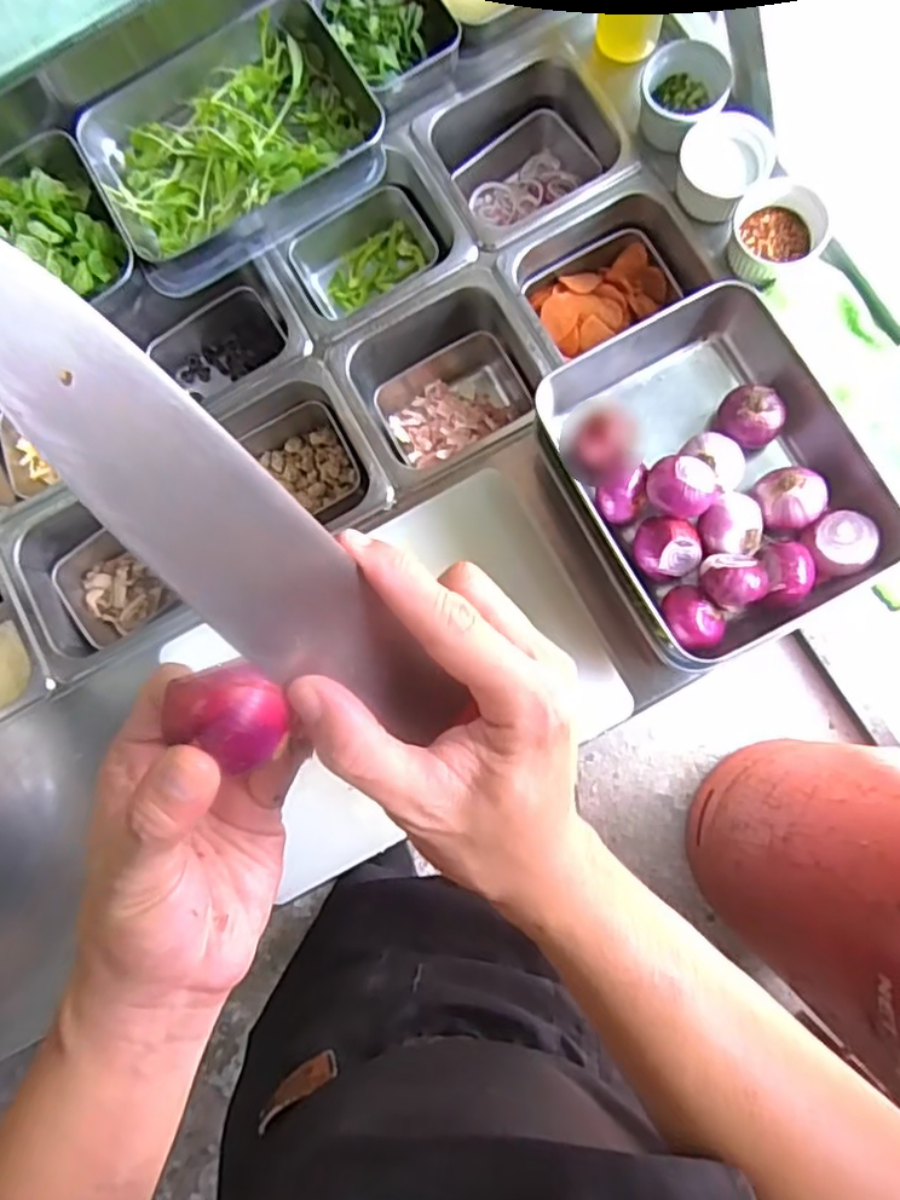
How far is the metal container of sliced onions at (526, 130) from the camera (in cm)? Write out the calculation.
Edges: (446, 196), (607, 104)
Real size ≈ 18.6 cm
Size in pixels = sqrt((607 - 446)^2 + (196 - 104)^2) = 185 px
Focal length ≈ 730 px
Distance from the camera = focal length * real size / size in pixels = 730 * 18.6 / 185 = 73.4 cm
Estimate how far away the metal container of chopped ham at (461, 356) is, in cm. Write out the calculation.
Edges: (358, 421), (536, 322)
Real size ≈ 19.7 cm
Size in pixels = sqrt((536 - 358)^2 + (421 - 322)^2) = 204 px
Distance from the camera = focal length * real size / size in pixels = 730 * 19.7 / 204 = 70.5 cm
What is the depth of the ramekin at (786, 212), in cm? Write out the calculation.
Edges: (769, 179), (769, 285)
Real size ≈ 9.3 cm
Size in pixels = 285 - 179 = 106 px
Distance from the camera = focal length * real size / size in pixels = 730 * 9.3 / 106 = 64.0 cm
